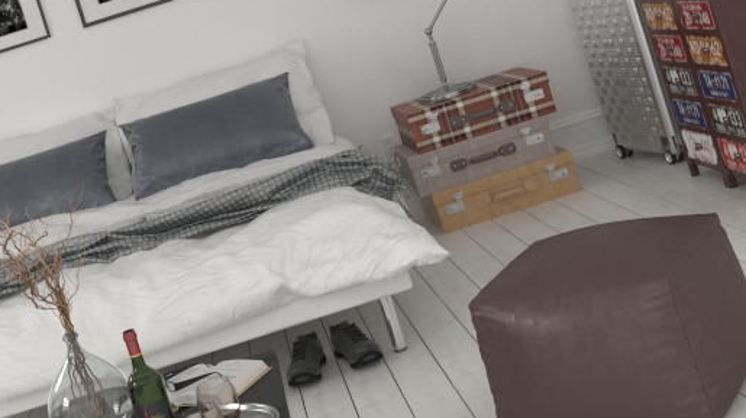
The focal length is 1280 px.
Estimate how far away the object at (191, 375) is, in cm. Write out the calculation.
Endpoints: (167, 386), (214, 365)
True size ≈ 13.2 cm
Size in the image = √((214 − 167)² + (386 − 365)²) = 51 px
Distance from the camera = focal length × true size ÷ size in the image = 1280 × 13.2 ÷ 51 = 331.3 cm
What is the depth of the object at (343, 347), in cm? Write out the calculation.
Endpoints: (287, 377), (380, 348)
True size ≈ 31.7 cm
Size in the image = √((380 − 287)² + (377 − 348)²) = 97 px
Distance from the camera = focal length × true size ÷ size in the image = 1280 × 31.7 ÷ 97 = 418.3 cm
